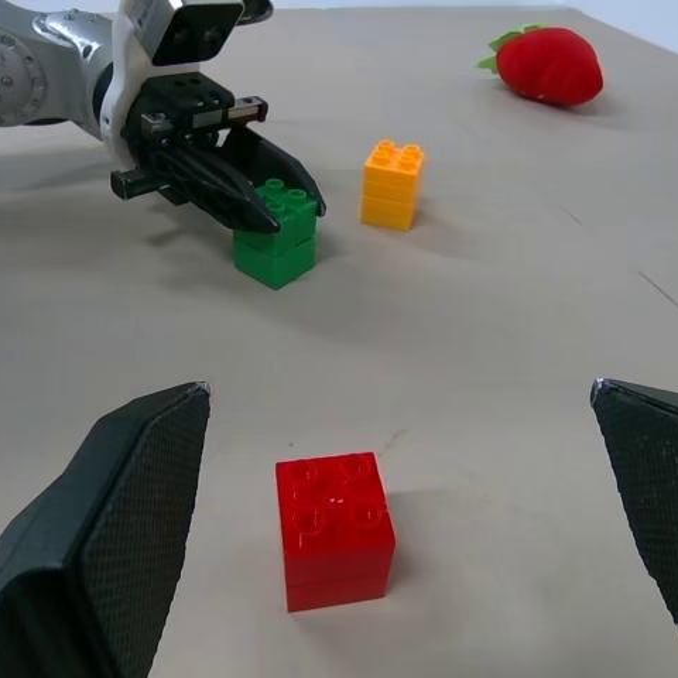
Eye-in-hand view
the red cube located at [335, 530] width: 2.9 cm
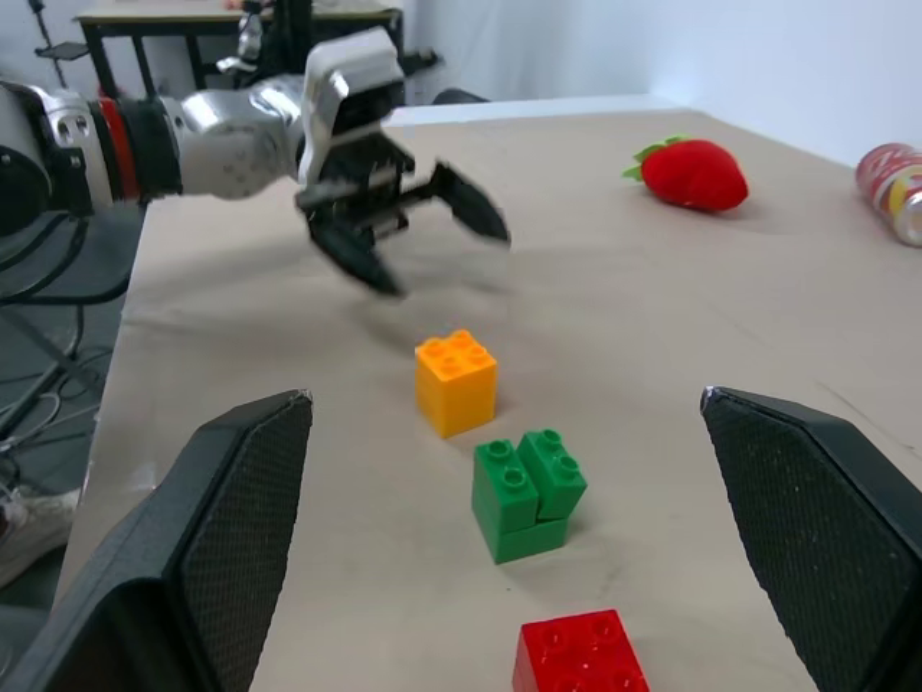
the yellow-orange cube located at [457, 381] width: 4.1 cm
